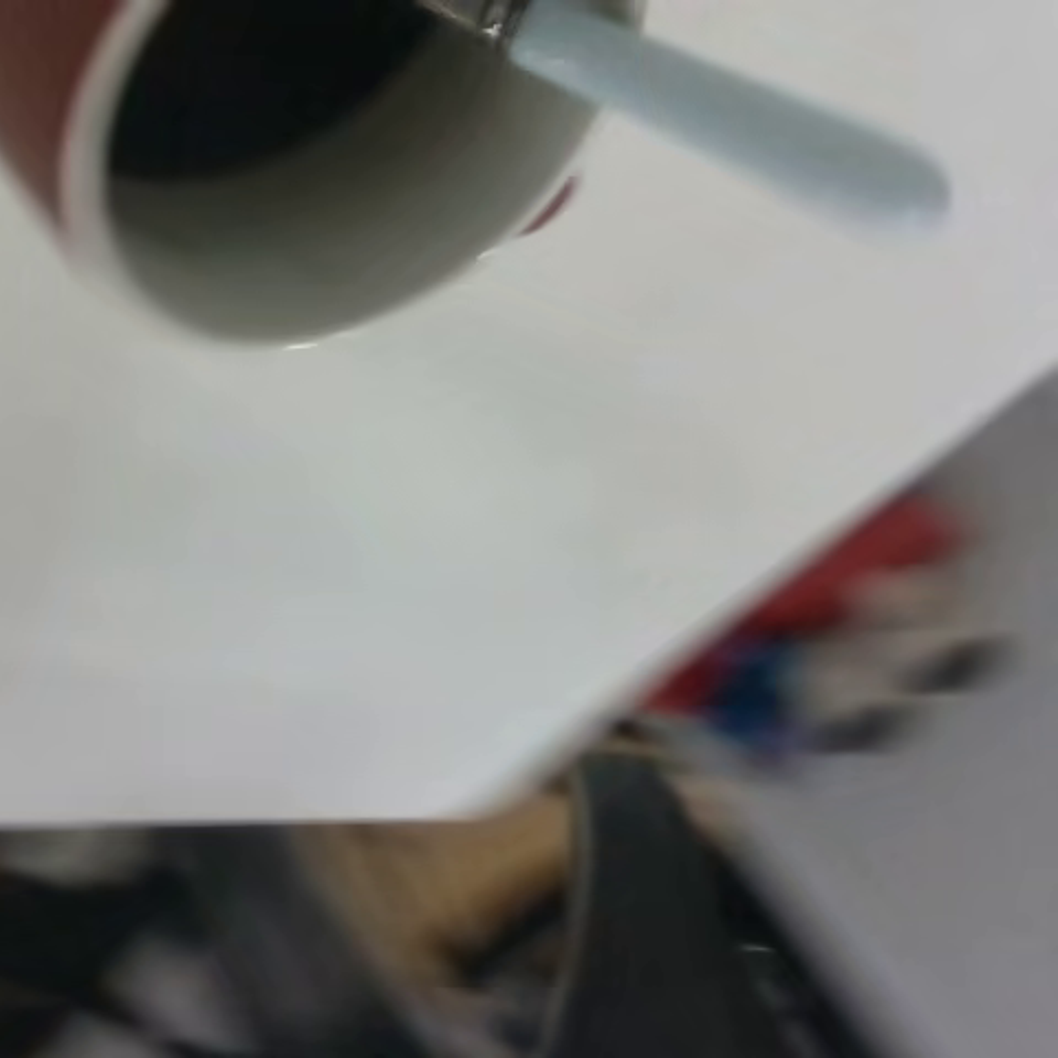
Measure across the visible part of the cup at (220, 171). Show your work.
True span: about 8.3 cm
Endpoints: (14, 171), (565, 171)
Apparent span = 565 - 14 = 551 px
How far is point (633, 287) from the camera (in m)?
0.423
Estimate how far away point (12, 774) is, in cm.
48.3
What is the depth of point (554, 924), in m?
2.891
